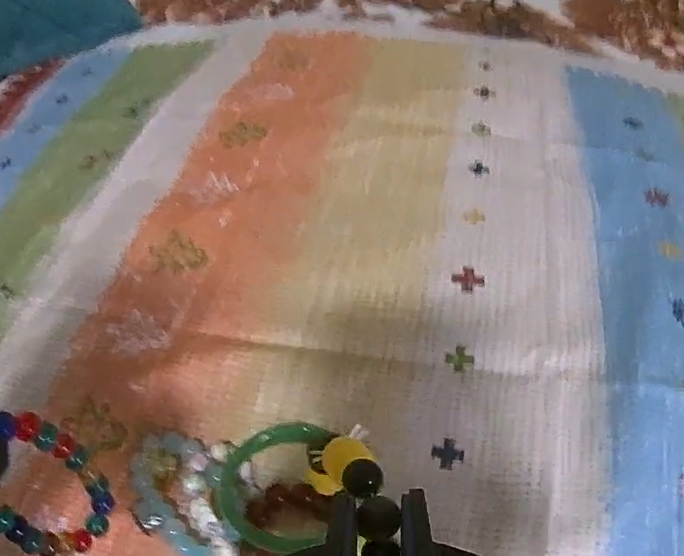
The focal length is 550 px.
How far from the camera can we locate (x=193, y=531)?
232mm

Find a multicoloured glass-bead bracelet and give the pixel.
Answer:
(55, 486)

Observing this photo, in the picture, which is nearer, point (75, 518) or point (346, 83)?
point (75, 518)

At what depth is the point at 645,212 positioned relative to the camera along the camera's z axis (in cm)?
36.1

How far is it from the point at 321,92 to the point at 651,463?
400 millimetres

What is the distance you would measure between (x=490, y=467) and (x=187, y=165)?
323 mm

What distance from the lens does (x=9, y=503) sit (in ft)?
0.787

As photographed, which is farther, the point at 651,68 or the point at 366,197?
the point at 651,68

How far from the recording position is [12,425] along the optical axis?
0.138 m

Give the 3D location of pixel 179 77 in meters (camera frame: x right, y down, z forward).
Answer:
(-0.171, -0.215, 0.534)

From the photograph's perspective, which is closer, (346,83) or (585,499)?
(585,499)

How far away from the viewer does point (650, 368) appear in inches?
10.71

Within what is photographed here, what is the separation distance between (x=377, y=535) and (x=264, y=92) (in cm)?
45.4

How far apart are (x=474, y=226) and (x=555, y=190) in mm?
77

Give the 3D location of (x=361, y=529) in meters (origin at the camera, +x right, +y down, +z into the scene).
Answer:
(0.004, 0.052, 0.106)

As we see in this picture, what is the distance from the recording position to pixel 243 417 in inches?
10.84

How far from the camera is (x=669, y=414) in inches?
9.91

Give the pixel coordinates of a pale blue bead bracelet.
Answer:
(180, 503)

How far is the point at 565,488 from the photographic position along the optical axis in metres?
0.231
